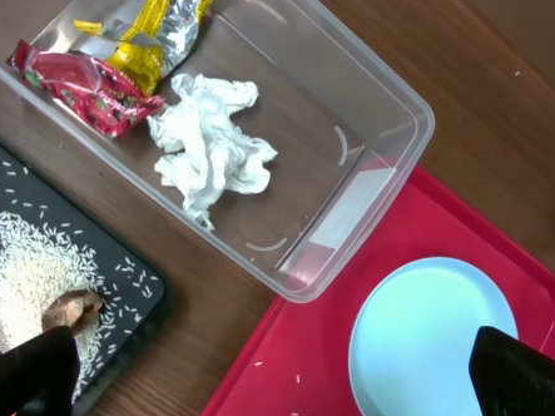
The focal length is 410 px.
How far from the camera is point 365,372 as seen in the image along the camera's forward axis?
0.391 m

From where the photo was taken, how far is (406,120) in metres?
0.333

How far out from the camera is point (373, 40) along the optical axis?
0.418 metres

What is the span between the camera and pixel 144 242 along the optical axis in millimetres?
355

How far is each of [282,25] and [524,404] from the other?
0.328 m

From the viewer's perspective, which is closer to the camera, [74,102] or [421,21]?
[74,102]

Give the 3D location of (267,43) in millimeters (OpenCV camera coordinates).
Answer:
(-9, -153, 377)

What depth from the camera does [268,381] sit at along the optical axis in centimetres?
37.0

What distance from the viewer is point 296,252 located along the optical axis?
0.377 metres

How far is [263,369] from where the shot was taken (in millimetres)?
369

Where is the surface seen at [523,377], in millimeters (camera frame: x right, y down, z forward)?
(46, 32, 76)

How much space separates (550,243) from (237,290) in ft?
1.168

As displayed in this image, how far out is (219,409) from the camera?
359mm

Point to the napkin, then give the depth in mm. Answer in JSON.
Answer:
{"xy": [212, 147], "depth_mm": 323}

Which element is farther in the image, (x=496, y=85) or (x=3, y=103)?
(x=496, y=85)

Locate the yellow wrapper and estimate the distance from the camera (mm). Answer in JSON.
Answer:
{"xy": [162, 21], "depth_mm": 347}

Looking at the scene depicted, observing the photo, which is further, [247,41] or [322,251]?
[247,41]

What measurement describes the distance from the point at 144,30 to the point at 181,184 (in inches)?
5.41

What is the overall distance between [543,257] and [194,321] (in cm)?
38.4

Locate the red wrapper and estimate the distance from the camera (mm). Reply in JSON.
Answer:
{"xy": [83, 84], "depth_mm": 335}
